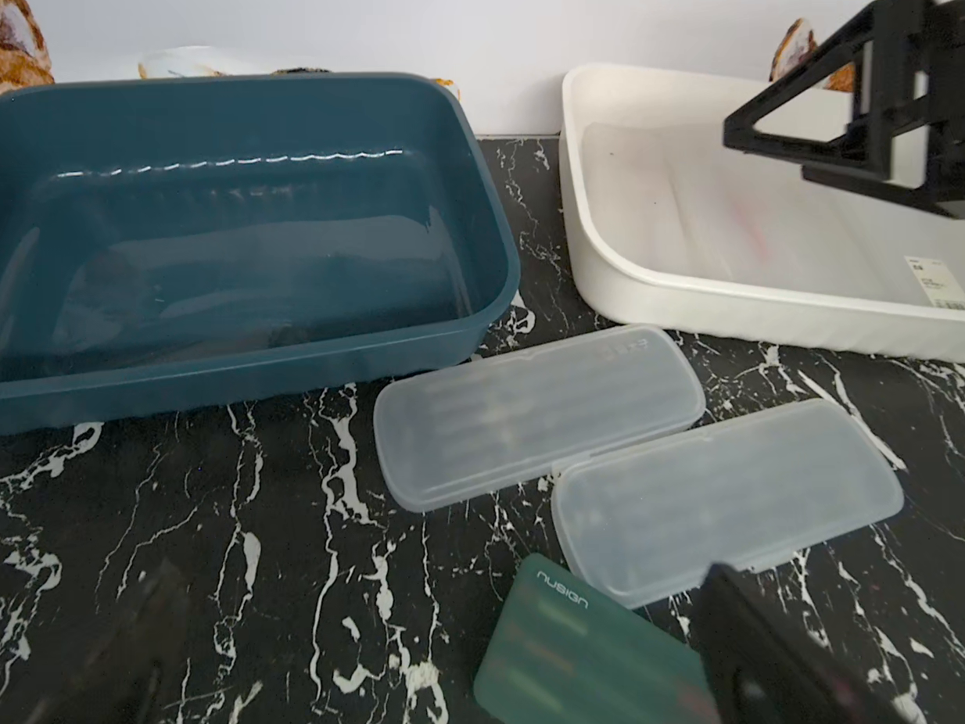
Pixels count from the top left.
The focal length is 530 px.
**Question:** Is the green case @ x=589, y=682 right of the gripper or left of it?
**Answer:** right

**Question:** How much distance separates the camera from the green case @ x=589, y=682 (centimeters)? Just the number.
**Answer:** 24.4

